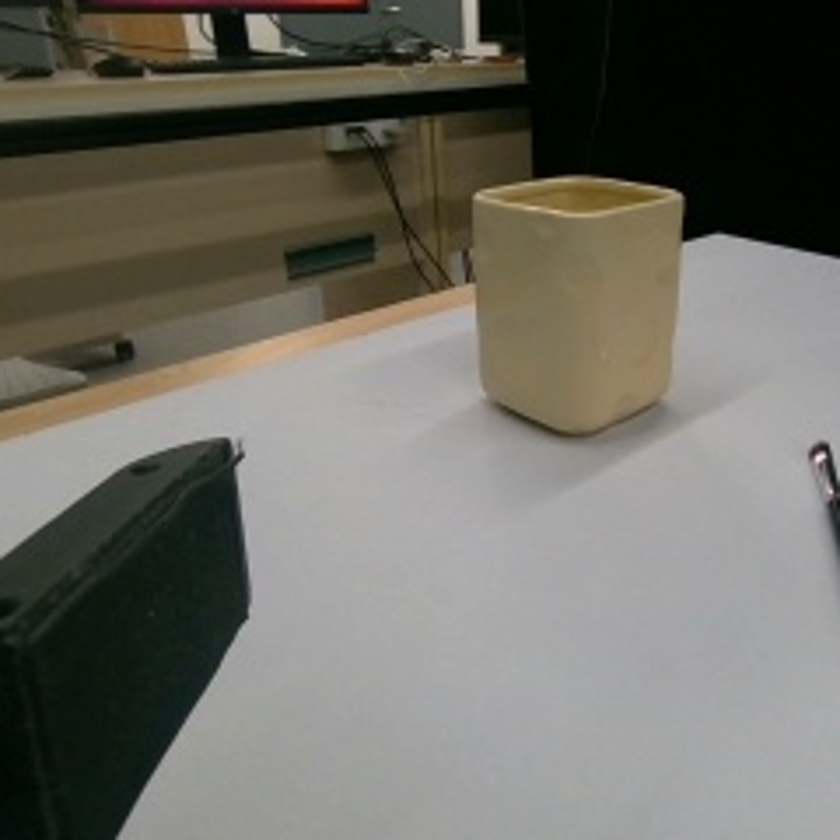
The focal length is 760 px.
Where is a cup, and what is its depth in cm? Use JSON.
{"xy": [575, 236], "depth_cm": 32.2}
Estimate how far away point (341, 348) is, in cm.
49.3
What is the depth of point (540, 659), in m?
0.242
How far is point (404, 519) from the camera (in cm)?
31.4
